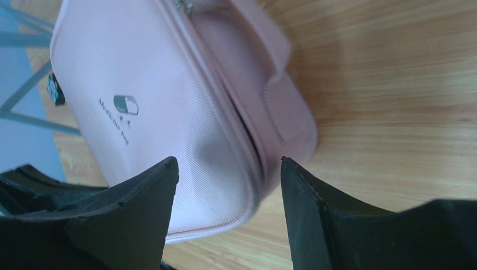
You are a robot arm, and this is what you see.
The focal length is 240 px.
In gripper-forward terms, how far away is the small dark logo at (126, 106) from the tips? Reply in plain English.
The fingertips would draw even with the small dark logo at (126, 106) after a forward move of 59 mm.
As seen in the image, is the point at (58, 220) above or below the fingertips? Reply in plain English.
The point at (58, 220) appears below the fingertips in the image.
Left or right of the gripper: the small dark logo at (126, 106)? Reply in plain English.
To line up with the small dark logo at (126, 106), the gripper must shift left.
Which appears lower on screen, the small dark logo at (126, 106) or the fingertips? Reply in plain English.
The fingertips are lower in the shot.
